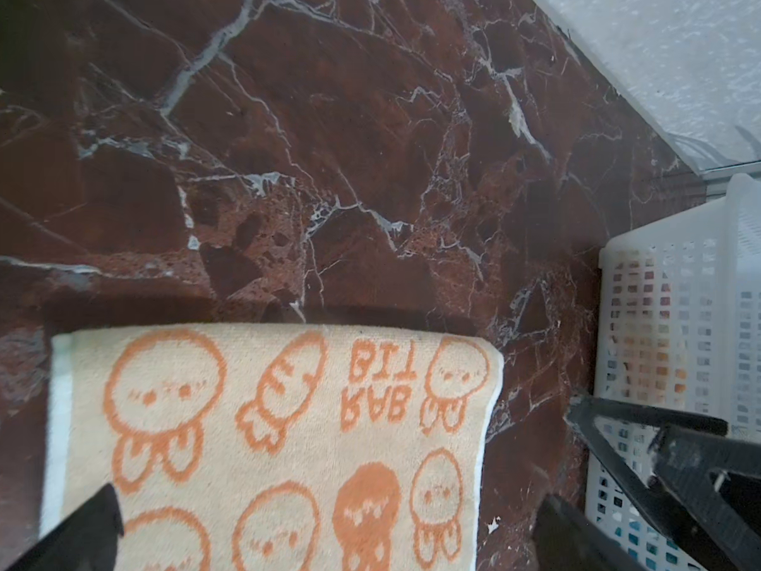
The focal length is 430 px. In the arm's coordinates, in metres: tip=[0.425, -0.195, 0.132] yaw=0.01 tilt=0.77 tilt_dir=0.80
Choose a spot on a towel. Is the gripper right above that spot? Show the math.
Towel: at (286, 448)
Spot straight below the gripper: (175, 413)
Gap right in the image ≈ 0.058 m
Gap up in the image ≈ -0.025 m
Image right, in the arm's axes = (cos(yaw), sin(yaw)) = (cos(0.01), sin(0.01)) = (1.000, 0.010)
Image up, in the arm's axes = (-sin(yaw), cos(yaw)) = (-0.010, 1.000)
Move = gap right × image right + gap up × image up = 0.058 × (1.000, 0.010) + (-0.025) × (-0.010, 1.000) = (0.058, -0.024) m
New position = tip + move = (0.425, -0.195) + (0.058, -0.024) = (0.483, -0.219) m
Length of the move = √(0.058² + (-0.024)²) = 0.063 m
Lined up (within 0.02 m)? 0.063 ≥ 0.02, so no
